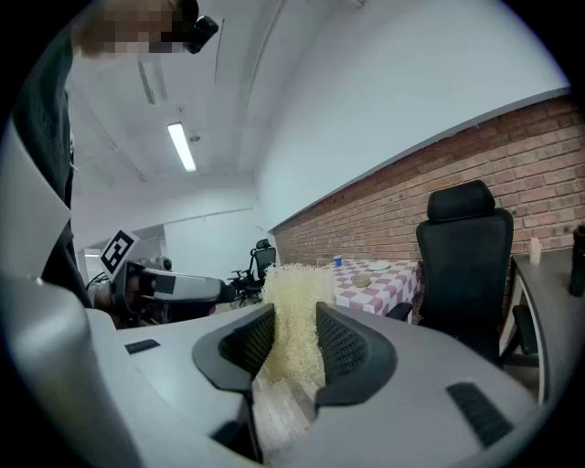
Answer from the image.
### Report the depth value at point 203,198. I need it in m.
3.142 meters

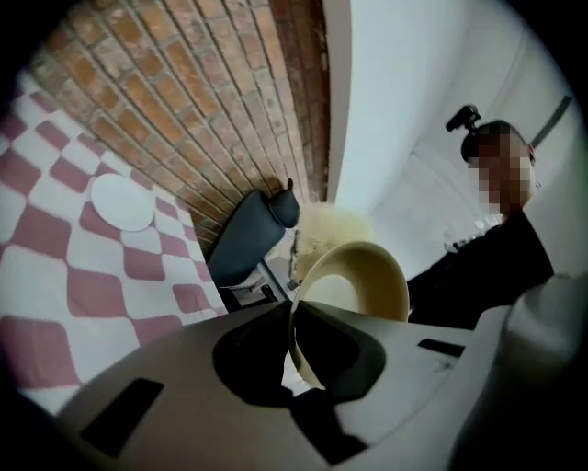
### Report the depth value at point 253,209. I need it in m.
0.532 meters

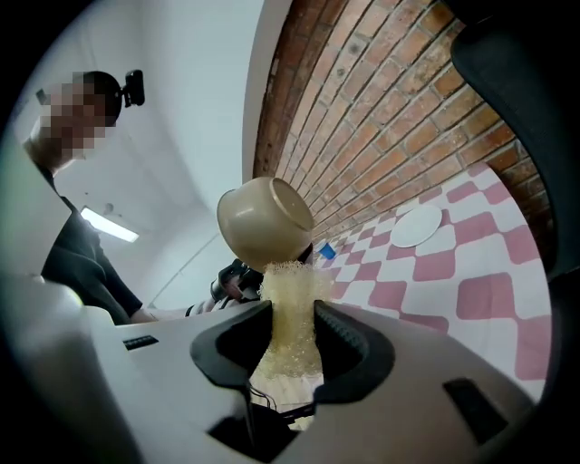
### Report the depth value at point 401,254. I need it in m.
0.286 meters

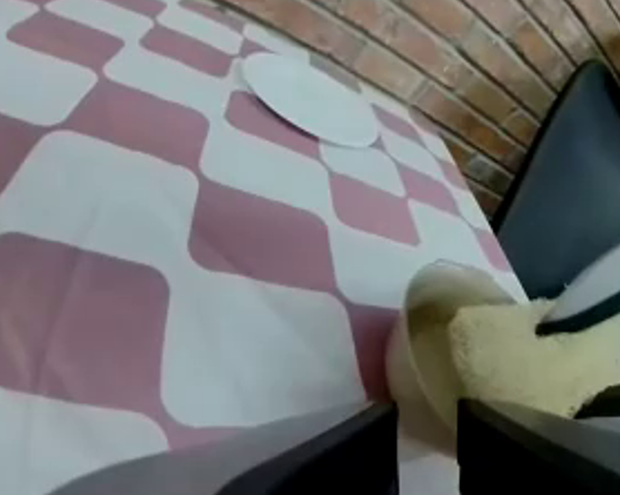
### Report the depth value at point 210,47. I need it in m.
0.327 meters

